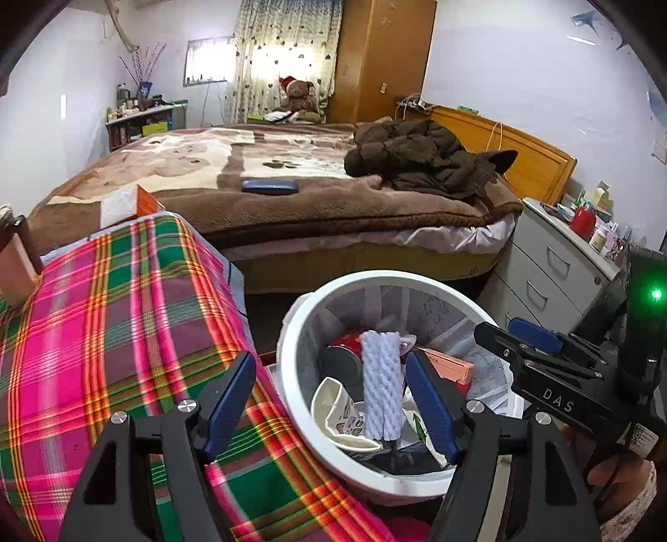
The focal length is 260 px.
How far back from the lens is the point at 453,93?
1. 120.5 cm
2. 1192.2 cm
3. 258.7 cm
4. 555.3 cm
1

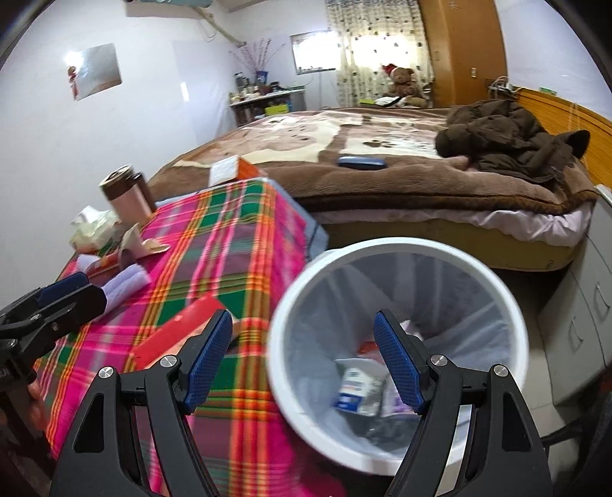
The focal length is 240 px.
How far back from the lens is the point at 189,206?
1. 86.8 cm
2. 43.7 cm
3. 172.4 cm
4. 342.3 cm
2

